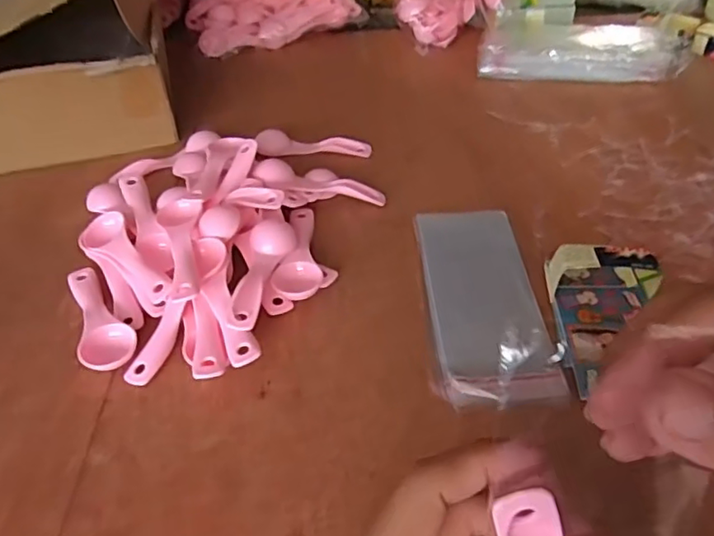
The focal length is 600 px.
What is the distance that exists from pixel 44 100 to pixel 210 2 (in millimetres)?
372

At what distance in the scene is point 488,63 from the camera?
695mm

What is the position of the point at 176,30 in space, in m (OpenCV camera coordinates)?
(-0.250, -0.328, 0.826)

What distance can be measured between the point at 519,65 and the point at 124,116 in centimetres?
43.3

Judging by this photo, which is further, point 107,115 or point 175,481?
point 107,115

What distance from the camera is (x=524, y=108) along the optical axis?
0.642 m

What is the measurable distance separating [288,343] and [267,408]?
54 millimetres

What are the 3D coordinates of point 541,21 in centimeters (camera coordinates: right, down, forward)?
(23.6, -31.6, 76.6)

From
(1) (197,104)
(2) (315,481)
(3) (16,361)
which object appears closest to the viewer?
(2) (315,481)

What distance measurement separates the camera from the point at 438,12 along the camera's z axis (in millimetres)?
775

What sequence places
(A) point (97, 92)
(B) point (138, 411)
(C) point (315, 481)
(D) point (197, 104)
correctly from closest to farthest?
(C) point (315, 481) < (B) point (138, 411) < (A) point (97, 92) < (D) point (197, 104)

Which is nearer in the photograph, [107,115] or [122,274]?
[122,274]

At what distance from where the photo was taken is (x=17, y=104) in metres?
0.549

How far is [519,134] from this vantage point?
603 mm

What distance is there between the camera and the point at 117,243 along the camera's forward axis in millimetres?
463

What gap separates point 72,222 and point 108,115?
11.3cm

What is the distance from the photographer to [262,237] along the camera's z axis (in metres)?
0.459

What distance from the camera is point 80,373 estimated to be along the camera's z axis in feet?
1.312

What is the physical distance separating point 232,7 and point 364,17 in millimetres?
186

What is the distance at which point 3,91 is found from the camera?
1.766 feet

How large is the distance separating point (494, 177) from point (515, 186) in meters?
0.022

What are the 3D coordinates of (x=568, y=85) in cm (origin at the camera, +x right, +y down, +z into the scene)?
(23.8, -20.5, 67.1)

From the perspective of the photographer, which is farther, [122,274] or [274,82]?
[274,82]
